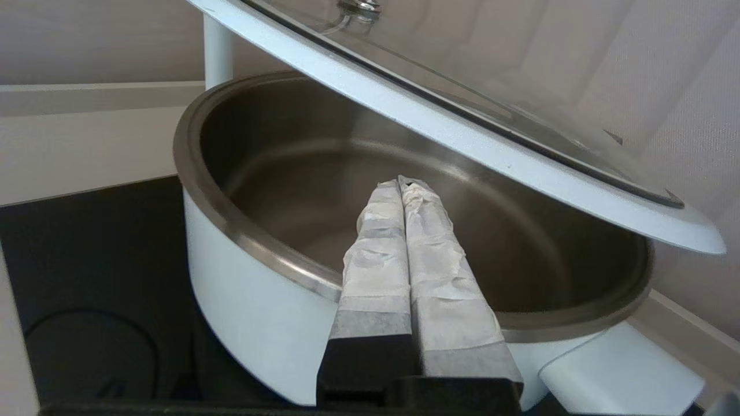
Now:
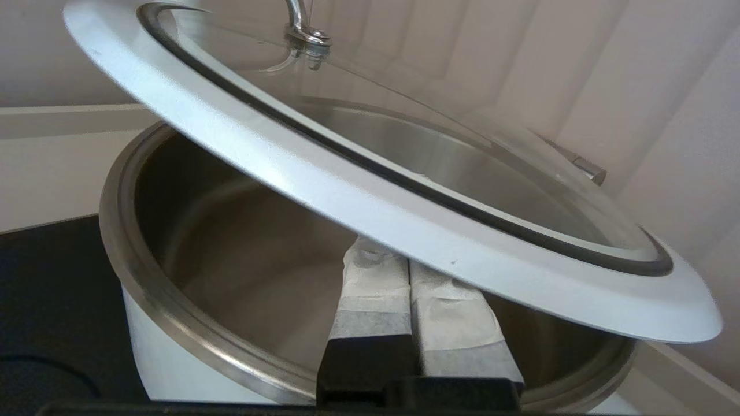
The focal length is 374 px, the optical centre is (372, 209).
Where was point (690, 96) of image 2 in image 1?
[704, 67]
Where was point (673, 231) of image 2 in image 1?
[682, 195]
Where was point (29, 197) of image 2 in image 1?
[87, 160]
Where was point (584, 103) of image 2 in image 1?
[602, 76]
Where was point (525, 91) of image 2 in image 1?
[544, 64]
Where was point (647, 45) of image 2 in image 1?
[664, 19]
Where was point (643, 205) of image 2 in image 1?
[654, 172]
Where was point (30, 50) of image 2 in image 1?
[76, 25]
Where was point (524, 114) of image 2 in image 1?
[543, 87]
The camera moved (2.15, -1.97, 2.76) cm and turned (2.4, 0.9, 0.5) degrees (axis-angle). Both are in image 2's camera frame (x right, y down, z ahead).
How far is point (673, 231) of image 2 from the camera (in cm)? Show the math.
In image 1: (682, 195)
Lens distortion: small
Without the rotation = (682, 195) rotated by (-2.4, -0.9, -0.5) degrees = (672, 208)
Shift in y = 208 - 231 = -23 px
Pixels from centre = 208 - 209 = -1 px
Depth = (focal length * move down - pixels from centre * move ahead) / shift = (374 * (-1.97) - (-1) * 2.76) / (-23) = (-736.78 - (-2.76)) / (-23) = -734.02 / (-23) = 31.9 cm
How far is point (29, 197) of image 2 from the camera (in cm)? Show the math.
In image 1: (87, 160)
Lens distortion: small
Without the rotation = (87, 160) rotated by (-2.4, -0.9, -0.5) degrees = (79, 178)
Shift in x = 79 - 29 = 50 px
Pixels from centre = 79 - 372 = -293 px
Depth = (focal length * move right - pixels from centre * move ahead) / shift = (374 * 2.15 - (-293) * 2.76) / 50 = (804.1 - (-808.68)) / 50 = 1612.78 / 50 = 32.3 cm
